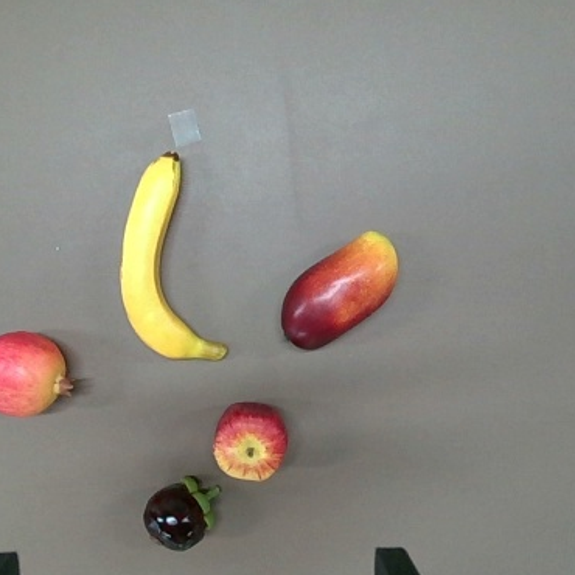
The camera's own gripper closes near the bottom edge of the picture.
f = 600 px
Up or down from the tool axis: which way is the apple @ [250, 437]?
Down.

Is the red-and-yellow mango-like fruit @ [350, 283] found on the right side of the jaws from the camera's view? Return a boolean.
True

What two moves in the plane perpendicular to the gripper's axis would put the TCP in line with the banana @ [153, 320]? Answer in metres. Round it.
0.07 m left / 0.04 m up.

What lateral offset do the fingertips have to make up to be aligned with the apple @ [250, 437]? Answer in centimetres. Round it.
2 cm right.

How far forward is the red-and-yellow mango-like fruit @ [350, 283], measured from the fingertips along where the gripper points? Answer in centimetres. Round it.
35 cm.

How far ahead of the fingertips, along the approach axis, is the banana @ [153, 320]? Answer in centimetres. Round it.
38 cm.

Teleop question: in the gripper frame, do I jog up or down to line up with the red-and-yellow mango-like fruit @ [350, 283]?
Up.

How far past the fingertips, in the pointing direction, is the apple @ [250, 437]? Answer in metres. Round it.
0.35 m.

